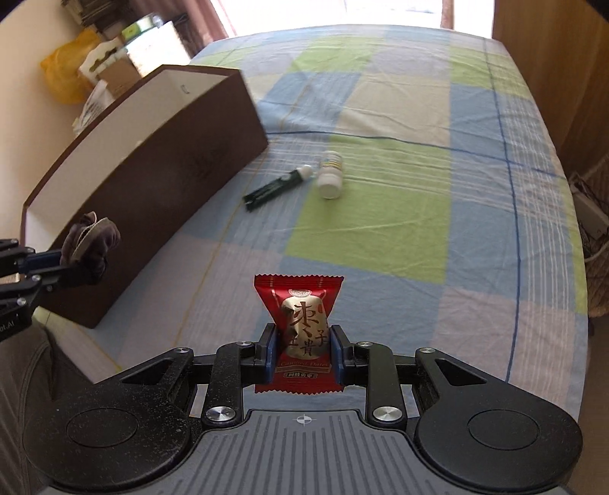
Set the gripper width for the white cap at (x=328, y=182): how wide is it? (Unit: cm) -> 2.4
Estimate how far from the lens the white cap at (x=328, y=182) is. (Unit: cm) -> 27.1
What is the Euclidean distance between the white cap at (x=328, y=182) and the red snack packet at (x=299, y=305)? (Unit: cm) -> 17.1
